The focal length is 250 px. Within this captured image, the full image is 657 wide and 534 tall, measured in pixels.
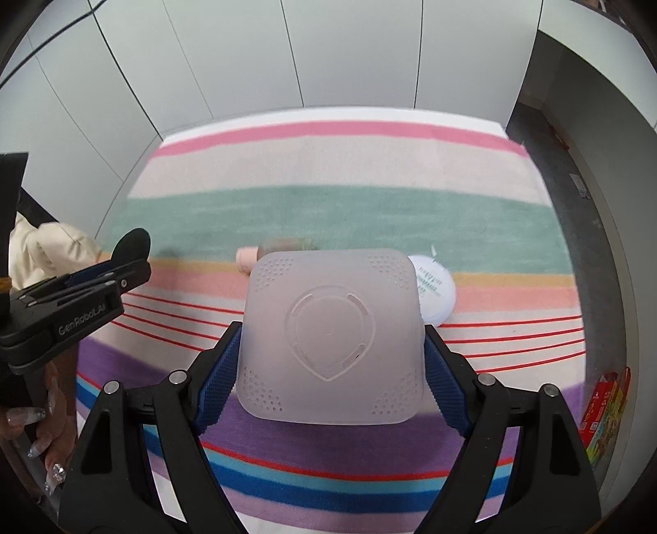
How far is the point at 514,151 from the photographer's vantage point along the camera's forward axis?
0.800ft

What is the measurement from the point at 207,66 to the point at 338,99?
0.588m

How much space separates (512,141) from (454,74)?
0.707 meters

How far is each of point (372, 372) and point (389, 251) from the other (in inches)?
2.27

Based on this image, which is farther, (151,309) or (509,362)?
(151,309)

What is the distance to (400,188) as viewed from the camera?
0.228 meters

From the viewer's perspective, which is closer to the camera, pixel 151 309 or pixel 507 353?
pixel 507 353

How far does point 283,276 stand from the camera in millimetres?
120

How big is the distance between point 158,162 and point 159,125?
45.73 inches

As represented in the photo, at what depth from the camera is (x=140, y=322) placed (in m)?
0.194

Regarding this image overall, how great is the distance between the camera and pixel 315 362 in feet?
0.323

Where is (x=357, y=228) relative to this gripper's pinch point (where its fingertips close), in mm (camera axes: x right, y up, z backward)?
(22, 63, -83)

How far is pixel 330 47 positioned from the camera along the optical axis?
66.9cm

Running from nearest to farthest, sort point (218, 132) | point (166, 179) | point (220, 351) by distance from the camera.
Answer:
point (220, 351)
point (166, 179)
point (218, 132)

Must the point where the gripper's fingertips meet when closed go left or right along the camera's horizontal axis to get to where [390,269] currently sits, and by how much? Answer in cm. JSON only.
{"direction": "right", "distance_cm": 2.7}

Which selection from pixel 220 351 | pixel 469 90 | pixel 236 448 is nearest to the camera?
pixel 220 351

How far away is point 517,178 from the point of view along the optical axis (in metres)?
0.224

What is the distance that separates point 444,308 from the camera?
163 millimetres

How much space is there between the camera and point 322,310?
109 mm

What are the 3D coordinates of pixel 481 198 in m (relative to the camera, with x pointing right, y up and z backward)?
(0.151, 0.062, -0.215)

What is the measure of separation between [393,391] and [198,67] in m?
1.237

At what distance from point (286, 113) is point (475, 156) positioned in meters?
0.251

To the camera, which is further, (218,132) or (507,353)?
(218,132)

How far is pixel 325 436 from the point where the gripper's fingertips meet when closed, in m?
0.087

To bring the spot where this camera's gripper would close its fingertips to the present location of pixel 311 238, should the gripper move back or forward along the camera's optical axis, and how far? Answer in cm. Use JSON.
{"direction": "forward", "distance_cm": 8.4}

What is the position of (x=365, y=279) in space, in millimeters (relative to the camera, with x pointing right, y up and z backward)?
(16, -9, -115)

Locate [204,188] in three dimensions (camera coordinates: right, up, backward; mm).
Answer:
(-143, 83, -258)
